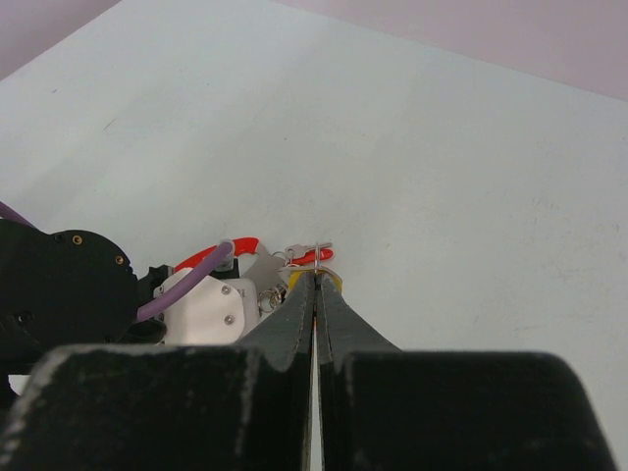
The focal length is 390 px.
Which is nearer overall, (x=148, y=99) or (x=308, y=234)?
(x=308, y=234)

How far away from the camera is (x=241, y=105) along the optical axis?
0.564 meters

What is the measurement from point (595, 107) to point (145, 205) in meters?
0.621

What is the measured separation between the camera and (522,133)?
0.512 metres

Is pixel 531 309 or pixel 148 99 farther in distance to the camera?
pixel 148 99

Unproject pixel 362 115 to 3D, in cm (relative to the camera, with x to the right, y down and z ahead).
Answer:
(6.2, -17.3, 54.3)

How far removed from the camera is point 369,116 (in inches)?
21.29

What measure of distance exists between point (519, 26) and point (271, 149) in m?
0.383

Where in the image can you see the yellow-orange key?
[337,282]

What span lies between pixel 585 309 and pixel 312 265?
28.6cm

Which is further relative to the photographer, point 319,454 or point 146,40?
point 146,40

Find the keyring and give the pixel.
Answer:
(317,256)

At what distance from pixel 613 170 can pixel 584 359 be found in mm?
258

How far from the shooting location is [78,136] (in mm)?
547

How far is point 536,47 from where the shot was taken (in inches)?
21.03

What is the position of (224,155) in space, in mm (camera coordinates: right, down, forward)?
(-127, -110, 516)

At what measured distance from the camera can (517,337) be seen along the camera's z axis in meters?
0.379

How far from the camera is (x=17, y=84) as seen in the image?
61.2 cm

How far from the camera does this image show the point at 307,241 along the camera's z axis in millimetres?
444
